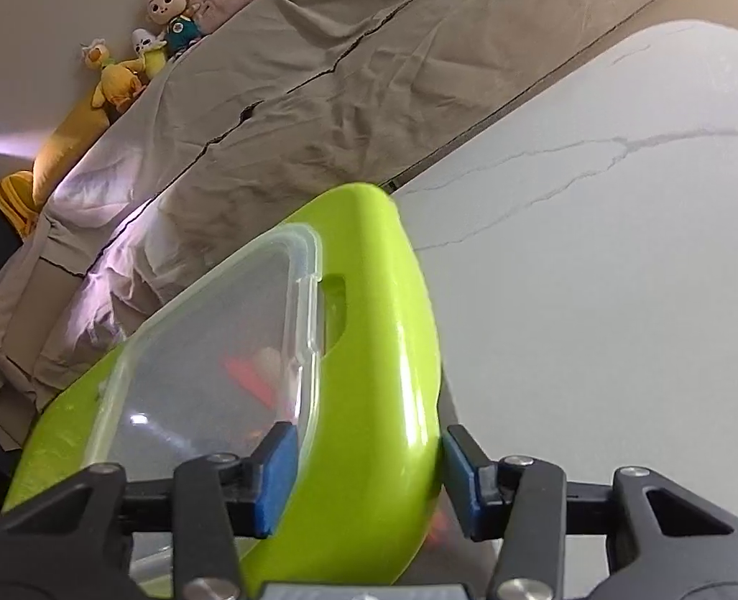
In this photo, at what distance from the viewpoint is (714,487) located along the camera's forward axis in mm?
205

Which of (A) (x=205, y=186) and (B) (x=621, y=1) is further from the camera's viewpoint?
(A) (x=205, y=186)

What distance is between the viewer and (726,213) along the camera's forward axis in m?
0.302

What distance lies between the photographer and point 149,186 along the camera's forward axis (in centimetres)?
157.8

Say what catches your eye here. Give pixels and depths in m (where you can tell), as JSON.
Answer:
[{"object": "tilted green box", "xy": [366, 402]}, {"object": "tabletop", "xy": [690, 294], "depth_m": 0.286}]

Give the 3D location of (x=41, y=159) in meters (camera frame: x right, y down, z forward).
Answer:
(-1.152, -0.501, 1.591)

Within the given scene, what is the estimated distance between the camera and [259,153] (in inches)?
41.87

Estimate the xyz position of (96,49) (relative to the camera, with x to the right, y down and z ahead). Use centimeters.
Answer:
(-90.4, -84.0, 148.3)

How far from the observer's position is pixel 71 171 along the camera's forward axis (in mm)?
1551

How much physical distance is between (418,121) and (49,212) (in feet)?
4.440

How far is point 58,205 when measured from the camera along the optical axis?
1587 mm

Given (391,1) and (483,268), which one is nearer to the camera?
(483,268)

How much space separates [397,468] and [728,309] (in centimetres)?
25.0

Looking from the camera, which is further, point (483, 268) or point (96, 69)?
point (96, 69)

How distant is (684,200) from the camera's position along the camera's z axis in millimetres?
335

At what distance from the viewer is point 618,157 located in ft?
1.363

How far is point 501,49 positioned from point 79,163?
1360 mm

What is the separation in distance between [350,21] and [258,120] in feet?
1.391
